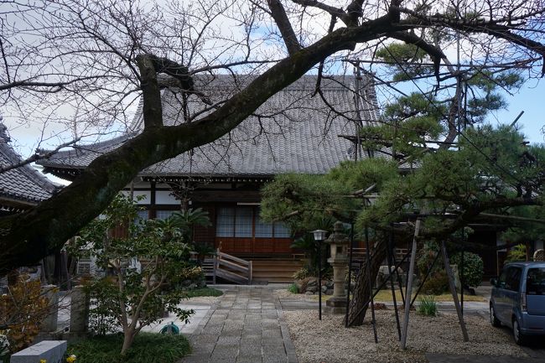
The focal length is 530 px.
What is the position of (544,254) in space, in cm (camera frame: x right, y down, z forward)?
(871, 234, 1694)

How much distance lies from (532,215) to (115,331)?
22.1 feet

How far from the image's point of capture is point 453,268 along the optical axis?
54.5ft

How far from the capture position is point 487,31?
4.83 metres

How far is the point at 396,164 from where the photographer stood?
8398 millimetres

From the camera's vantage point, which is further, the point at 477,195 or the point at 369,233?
the point at 369,233

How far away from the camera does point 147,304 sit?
7.73m

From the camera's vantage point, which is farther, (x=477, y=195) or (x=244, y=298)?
(x=244, y=298)

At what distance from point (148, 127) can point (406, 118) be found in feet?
23.3

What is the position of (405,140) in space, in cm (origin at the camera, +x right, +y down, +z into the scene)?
(222, -69, 885)

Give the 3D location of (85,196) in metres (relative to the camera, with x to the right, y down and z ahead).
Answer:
(-1.07, 0.09, 3.02)

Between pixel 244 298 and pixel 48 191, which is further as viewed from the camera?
pixel 244 298

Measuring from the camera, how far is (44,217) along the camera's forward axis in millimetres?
2842

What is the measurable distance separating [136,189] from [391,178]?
13.9m

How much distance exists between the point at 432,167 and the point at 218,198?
13.8 m

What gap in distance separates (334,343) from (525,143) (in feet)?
14.8

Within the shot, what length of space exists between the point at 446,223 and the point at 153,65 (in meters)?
6.17

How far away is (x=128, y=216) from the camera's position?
8.15 metres

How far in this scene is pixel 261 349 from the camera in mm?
8570

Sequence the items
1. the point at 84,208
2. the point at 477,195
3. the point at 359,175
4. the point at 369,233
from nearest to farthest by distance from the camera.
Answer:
1. the point at 84,208
2. the point at 477,195
3. the point at 359,175
4. the point at 369,233

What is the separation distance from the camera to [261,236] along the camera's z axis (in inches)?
812

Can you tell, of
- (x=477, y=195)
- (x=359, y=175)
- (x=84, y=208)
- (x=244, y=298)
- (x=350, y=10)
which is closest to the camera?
(x=84, y=208)

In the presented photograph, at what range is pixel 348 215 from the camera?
31.0ft
